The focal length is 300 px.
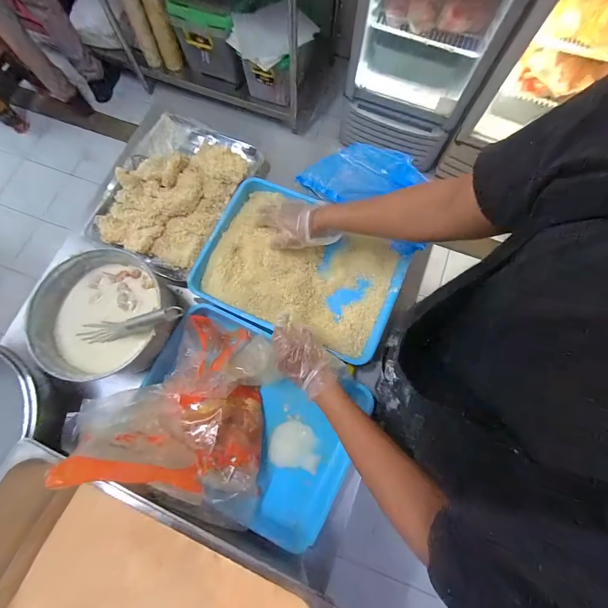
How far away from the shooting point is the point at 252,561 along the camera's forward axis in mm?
422

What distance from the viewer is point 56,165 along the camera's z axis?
167.6 centimetres

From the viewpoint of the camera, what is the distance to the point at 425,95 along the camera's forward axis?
1.445 meters

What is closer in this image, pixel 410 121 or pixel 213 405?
pixel 213 405

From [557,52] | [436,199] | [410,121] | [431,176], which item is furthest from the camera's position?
[431,176]

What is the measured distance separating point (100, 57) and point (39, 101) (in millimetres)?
428

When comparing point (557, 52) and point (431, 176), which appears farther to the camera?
point (431, 176)

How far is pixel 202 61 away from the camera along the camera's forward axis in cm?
157.1

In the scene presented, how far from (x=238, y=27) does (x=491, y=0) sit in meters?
1.003

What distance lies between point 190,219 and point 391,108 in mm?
1232

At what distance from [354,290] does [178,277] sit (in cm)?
38.4

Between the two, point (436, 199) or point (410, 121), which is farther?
point (410, 121)

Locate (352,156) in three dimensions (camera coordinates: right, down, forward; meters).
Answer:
(0.113, -0.340, 0.698)

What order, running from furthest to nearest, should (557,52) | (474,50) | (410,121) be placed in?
1. (410,121)
2. (474,50)
3. (557,52)

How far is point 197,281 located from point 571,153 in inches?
23.92

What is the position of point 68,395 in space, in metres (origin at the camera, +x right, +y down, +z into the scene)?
(-0.428, 0.166, 0.551)

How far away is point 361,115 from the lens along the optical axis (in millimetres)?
1482

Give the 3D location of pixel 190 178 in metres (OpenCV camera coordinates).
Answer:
(-0.257, -0.284, 0.684)

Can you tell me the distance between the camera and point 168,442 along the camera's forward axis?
1.546 feet

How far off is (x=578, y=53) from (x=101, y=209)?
153.7cm

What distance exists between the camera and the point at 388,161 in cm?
68.2

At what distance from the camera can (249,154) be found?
28.35 inches

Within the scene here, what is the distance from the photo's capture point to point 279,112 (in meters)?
1.655
